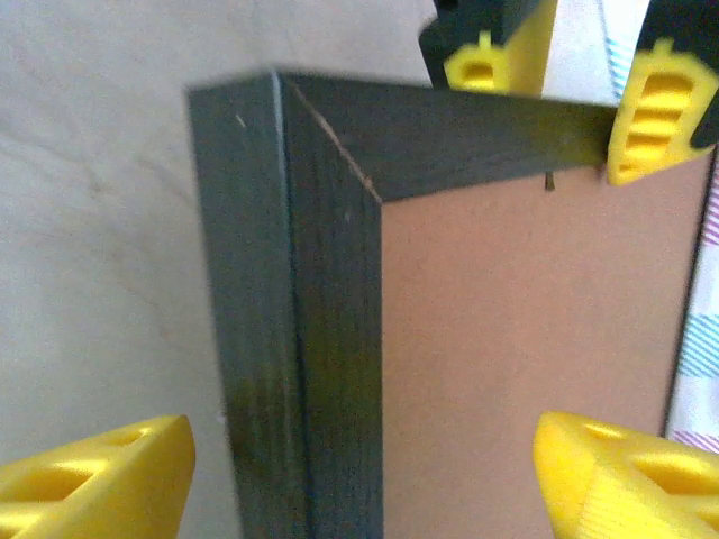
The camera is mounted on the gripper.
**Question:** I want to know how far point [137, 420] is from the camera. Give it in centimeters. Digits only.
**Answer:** 14.0

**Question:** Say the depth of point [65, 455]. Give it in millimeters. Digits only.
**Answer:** 73

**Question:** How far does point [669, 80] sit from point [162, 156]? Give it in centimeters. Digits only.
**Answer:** 14.8

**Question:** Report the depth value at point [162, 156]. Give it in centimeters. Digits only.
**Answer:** 14.9

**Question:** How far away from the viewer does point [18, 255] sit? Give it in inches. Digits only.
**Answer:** 4.8

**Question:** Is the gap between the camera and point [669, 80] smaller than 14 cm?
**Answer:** yes

